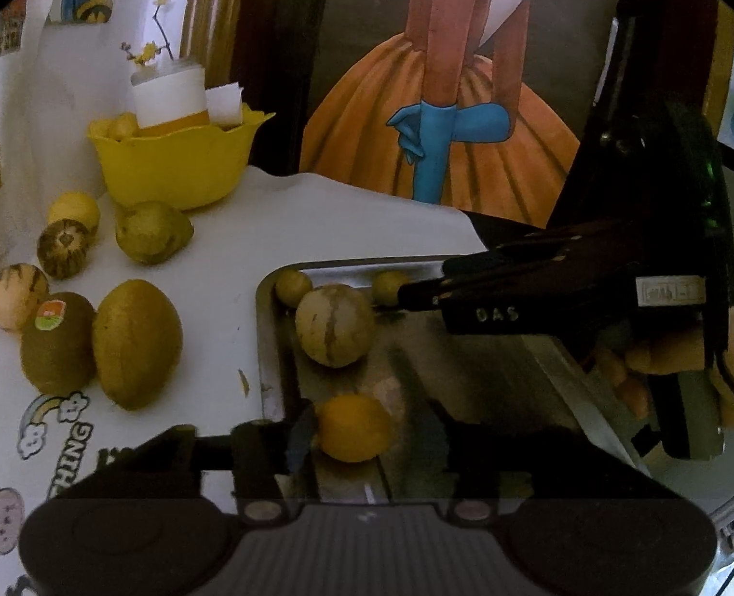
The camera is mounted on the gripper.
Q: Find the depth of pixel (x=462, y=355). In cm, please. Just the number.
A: 23.6
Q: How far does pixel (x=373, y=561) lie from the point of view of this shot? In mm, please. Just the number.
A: 43
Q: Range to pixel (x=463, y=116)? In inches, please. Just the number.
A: 25.0
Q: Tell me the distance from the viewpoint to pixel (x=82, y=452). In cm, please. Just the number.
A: 12.7
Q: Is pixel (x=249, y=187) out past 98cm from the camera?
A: No
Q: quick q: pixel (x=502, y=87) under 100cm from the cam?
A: Yes
